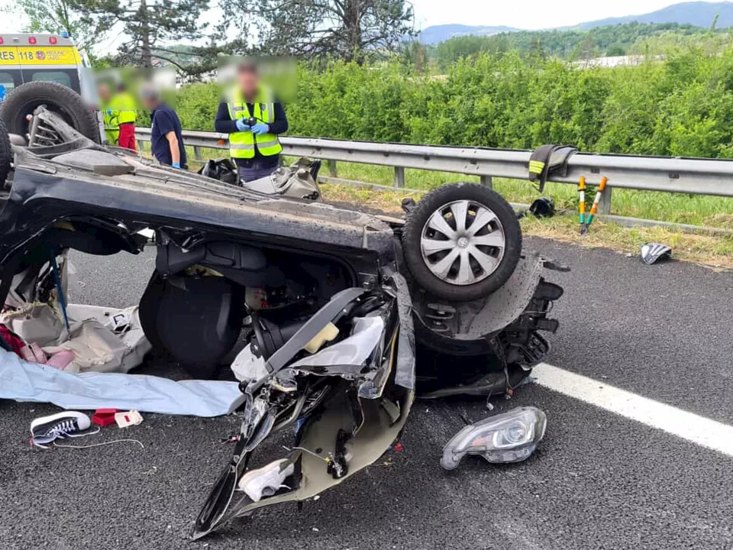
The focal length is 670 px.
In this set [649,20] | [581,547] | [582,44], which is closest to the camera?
[581,547]

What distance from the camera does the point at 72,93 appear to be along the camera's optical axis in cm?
455

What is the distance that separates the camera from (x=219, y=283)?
10.7 ft

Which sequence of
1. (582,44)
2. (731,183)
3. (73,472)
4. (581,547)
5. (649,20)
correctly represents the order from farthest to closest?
(649,20), (582,44), (731,183), (73,472), (581,547)

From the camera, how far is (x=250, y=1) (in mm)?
12380

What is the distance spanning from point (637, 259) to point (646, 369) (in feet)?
7.49

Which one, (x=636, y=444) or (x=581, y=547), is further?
(x=636, y=444)

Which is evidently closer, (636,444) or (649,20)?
(636,444)

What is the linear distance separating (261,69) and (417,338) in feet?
14.4

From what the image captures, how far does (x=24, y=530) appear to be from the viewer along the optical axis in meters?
2.40

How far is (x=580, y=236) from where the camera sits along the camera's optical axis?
21.2ft

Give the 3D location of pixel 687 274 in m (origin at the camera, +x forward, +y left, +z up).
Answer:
(5.12, -2.45, 0.00)

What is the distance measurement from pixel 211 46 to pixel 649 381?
8.35 metres

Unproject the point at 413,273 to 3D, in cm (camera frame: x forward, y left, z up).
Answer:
(313, -22, 1)

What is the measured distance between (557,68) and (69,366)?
301 inches

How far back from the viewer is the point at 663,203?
23.2ft

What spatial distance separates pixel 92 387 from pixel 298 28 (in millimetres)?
11317

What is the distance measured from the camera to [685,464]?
265 cm

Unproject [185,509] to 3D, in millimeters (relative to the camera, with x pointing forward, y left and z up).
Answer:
(2509, 685, -886)

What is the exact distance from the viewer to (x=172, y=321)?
134 inches

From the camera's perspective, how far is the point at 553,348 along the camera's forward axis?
12.9 ft

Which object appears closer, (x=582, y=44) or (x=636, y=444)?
(x=636, y=444)

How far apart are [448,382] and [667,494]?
3.72 feet
